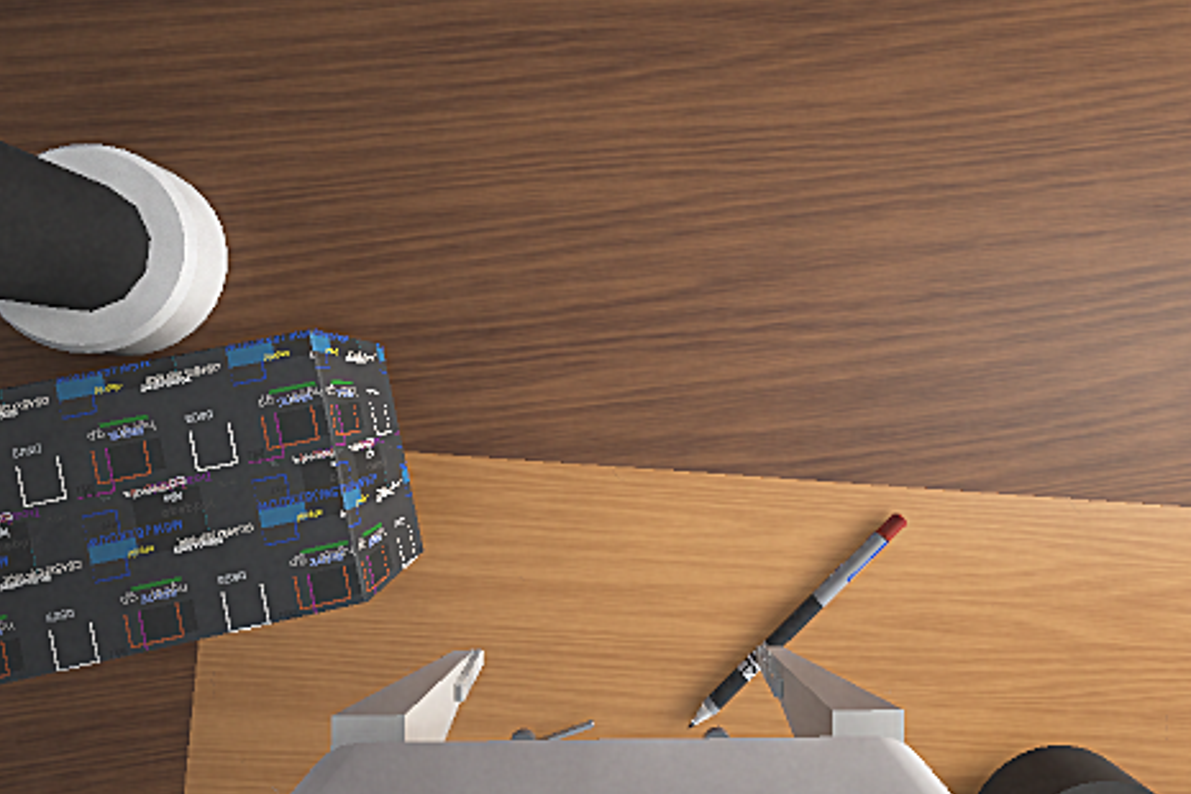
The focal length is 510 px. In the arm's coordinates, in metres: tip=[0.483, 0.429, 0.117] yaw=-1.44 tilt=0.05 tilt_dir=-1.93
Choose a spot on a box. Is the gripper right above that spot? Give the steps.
Box: at (152, 508)
Going straight down, the gripper lands at: (610, 542)
Gap right in the image: about -0.160 m
Gap up in the image: about 0.033 m
Image right, in the arm's axes = (cos(yaw), sin(yaw)) = (cos(-1.44), sin(-1.44)) = (0.130, -0.991)
Image up, in the arm's axes = (-sin(yaw), cos(yaw)) = (0.991, 0.130)
Move = gap right * image right + gap up * image up = -0.160 * (0.130, -0.991) + 0.033 * (0.991, 0.130) = (0.012, 0.163) m
New position = tip + move = (0.483, 0.429) + (0.012, 0.163) = (0.495, 0.592) m
Distance to move = sqrt(0.012^2 + 0.163^2) = 0.163 m
Lined up (within 0.02 m)? 0.163 >= 0.02, so no
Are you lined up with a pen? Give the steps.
Pen: at (800, 615)
Going straight down, the gripper lands at: (610, 542)
Gap right in the image: about 0.090 m
Gap up in the image: about -0.034 m
Image right, in the arm's axes = (cos(yaw), sin(yaw)) = (cos(-1.44), sin(-1.44)) = (0.130, -0.991)
Image up, in the arm's axes = (-sin(yaw), cos(yaw)) = (0.991, 0.130)
Move = gap right * image right + gap up * image up = 0.090 * (0.130, -0.991) + (-0.034) * (0.991, 0.130) = (-0.022, -0.094) m
New position = tip + move = (0.483, 0.429) + (-0.022, -0.094) = (0.461, 0.335) m
Distance to move = sqrt((-0.022)^2 + (-0.094)^2) = 0.097 m
Lined up (within 0.02 m)? 0.097 >= 0.02, so no
